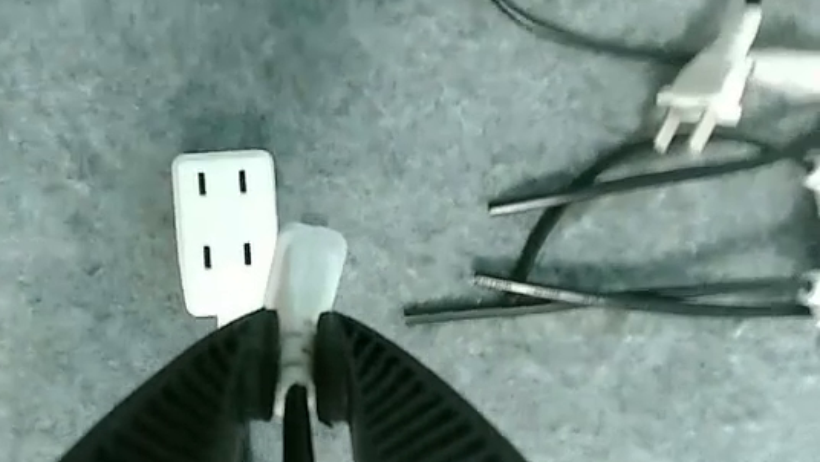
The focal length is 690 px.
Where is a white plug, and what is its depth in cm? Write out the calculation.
Location: (305, 265)
Endpoints: (274, 416), (317, 225)
Apparent size = sqrt((317 - 274)^2 + (416 - 225)^2) = 196 px
Real size ≈ 3.9 cm
Distance from the camera = focal length * real size / apparent size = 690 * 3.9 / 196 = 13.7 cm
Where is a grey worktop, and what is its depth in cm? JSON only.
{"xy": [25, 55], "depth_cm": 21.4}
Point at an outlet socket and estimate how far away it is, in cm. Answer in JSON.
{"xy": [224, 224], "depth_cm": 20.4}
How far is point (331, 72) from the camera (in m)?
0.22
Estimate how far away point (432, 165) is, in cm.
22.8
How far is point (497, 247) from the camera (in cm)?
23.1
